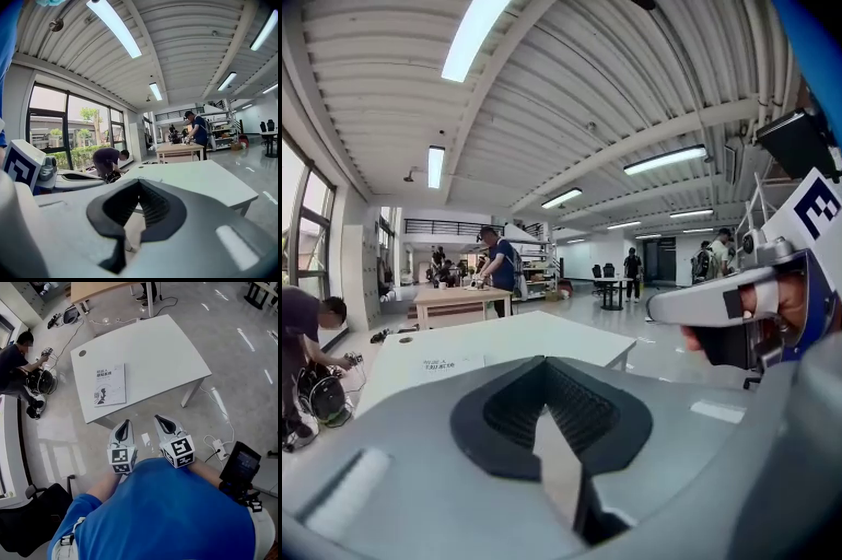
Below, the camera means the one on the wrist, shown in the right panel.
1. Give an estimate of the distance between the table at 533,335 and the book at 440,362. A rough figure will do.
0.4 meters.
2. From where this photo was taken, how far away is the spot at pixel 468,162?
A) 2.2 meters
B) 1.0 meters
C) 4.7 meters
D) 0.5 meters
A)
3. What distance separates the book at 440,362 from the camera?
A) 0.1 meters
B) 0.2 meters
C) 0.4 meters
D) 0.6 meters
C)
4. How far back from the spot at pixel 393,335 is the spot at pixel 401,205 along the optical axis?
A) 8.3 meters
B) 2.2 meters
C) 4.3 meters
B)
